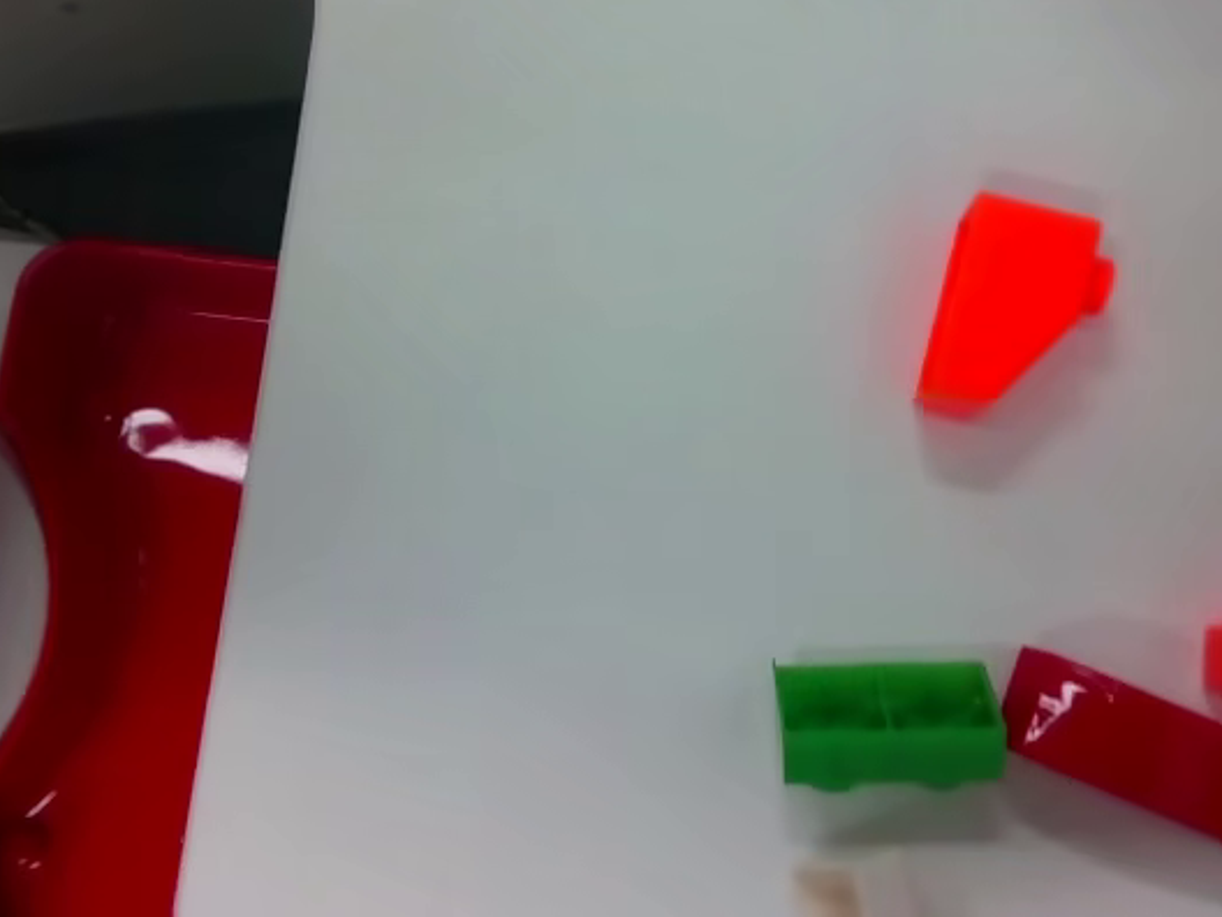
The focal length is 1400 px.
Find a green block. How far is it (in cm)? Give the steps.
Position in the image: (892, 721)
Opposite edges: (781, 728), (1003, 725)
Apparent size = √((1003 - 781)² + (728 - 725)²) = 222 px
True size ≈ 3.1 cm
Depth = focal length · true size / apparent size = 1400 · 3.1 / 222 = 19.5 cm
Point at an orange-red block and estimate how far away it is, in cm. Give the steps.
Position in the image: (1005, 299)
Opposite edges: (998, 398), (1046, 207)
Apparent size = √((1046 - 998)² + (398 - 207)²) = 197 px
True size ≈ 3.0 cm
Depth = focal length · true size / apparent size = 1400 · 3.0 / 197 = 21.3 cm
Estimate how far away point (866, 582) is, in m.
0.213
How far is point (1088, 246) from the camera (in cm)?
20.8
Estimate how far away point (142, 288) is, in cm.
68.5
